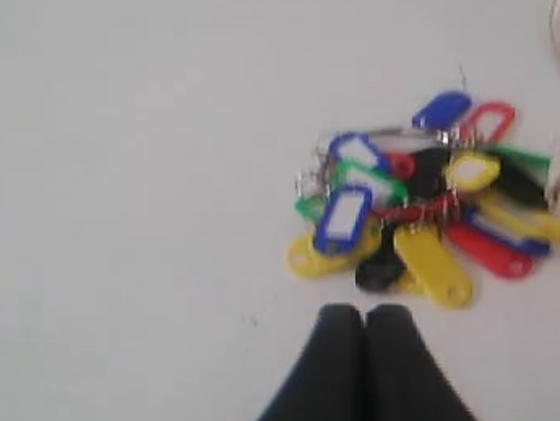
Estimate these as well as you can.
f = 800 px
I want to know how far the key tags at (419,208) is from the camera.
It's 383 millimetres away.
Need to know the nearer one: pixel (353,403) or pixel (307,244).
Pixel (353,403) is the nearer one.
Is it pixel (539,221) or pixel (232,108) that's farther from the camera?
That's pixel (232,108).
